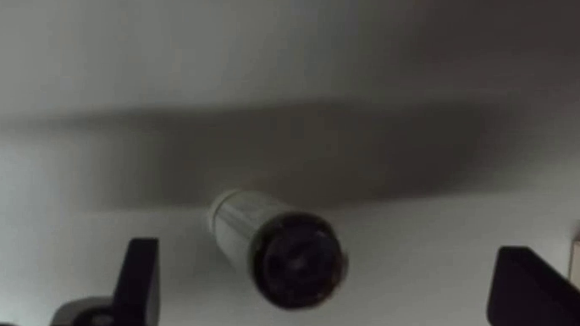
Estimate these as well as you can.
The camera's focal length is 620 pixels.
<question>Give the range difference of the spot at [309, 9] relative to the cap-down bottle at pixel [277, 251]. I need it in inches.</question>
<answer>~3.1 inches</answer>
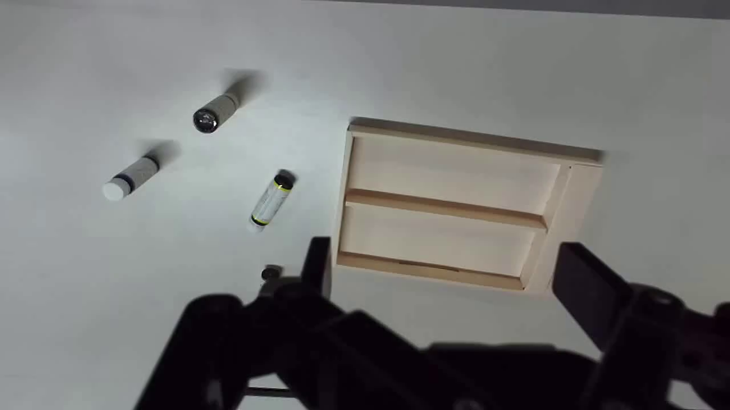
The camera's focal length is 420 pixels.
<question>Give the range difference of the white-capped bottle at pixel [132, 177] relative to the spot at [511, 375]. I need it in inches.</question>
<answer>~14.3 inches</answer>
